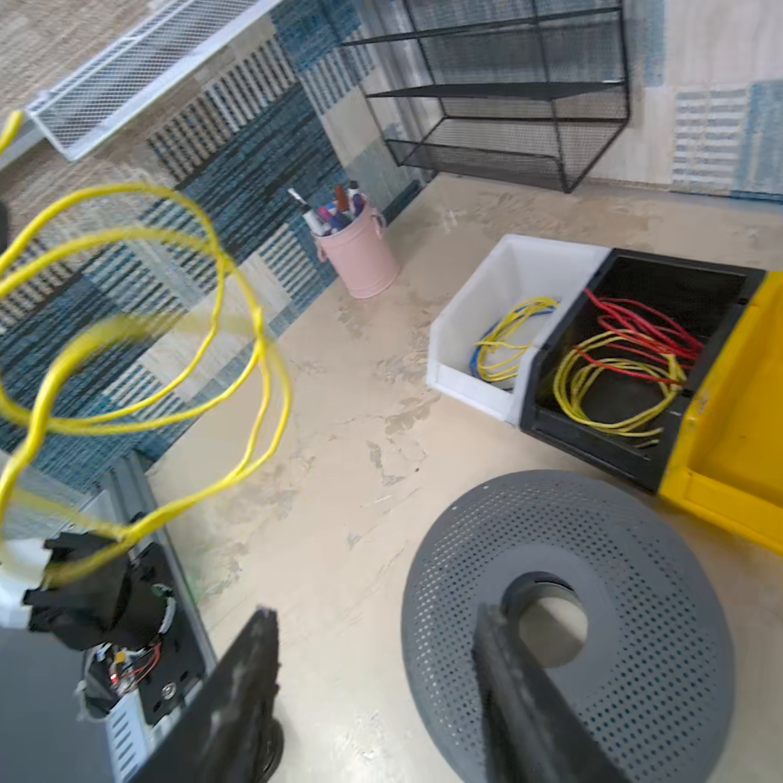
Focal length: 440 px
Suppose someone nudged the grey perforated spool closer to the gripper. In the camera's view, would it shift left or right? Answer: left
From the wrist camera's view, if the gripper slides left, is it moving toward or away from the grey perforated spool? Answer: away from
